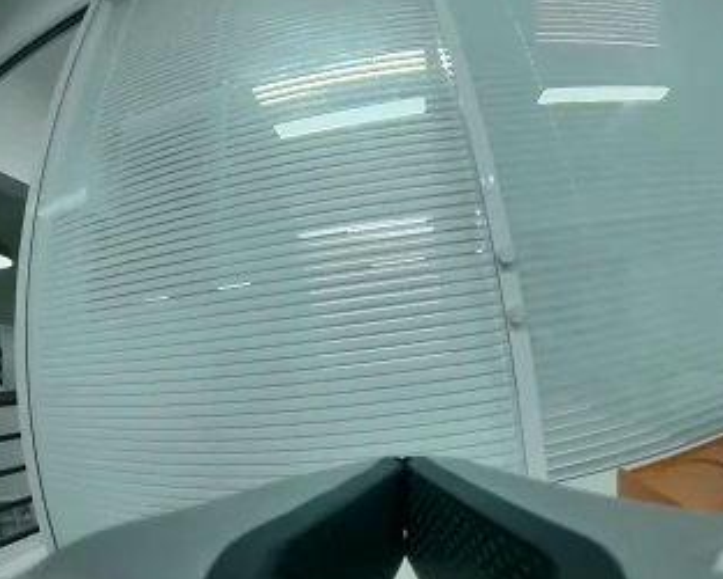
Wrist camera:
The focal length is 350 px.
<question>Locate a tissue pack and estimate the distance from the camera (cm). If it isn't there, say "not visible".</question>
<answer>not visible</answer>
<question>Depth reading at the blinds seen at [334, 214], in cm? If it isn't there, say "not visible".</question>
<answer>60.5 cm</answer>
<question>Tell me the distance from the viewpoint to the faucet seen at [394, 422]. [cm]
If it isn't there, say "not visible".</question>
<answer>not visible</answer>
